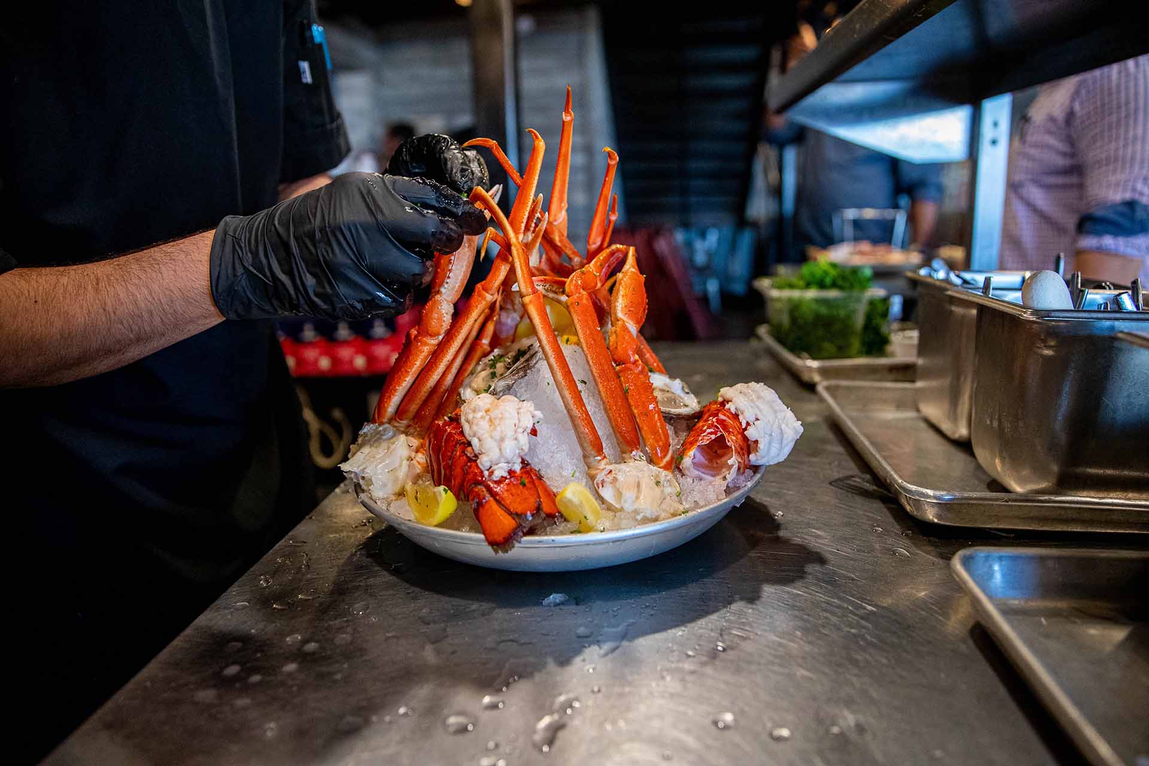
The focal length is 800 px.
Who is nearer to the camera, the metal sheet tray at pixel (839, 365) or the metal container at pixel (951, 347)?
the metal container
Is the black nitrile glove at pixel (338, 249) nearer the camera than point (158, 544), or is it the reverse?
the black nitrile glove at pixel (338, 249)
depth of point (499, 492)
0.536 meters
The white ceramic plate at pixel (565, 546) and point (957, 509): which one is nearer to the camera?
the white ceramic plate at pixel (565, 546)
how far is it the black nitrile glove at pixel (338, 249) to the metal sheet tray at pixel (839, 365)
0.719 meters
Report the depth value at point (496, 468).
0.548 meters
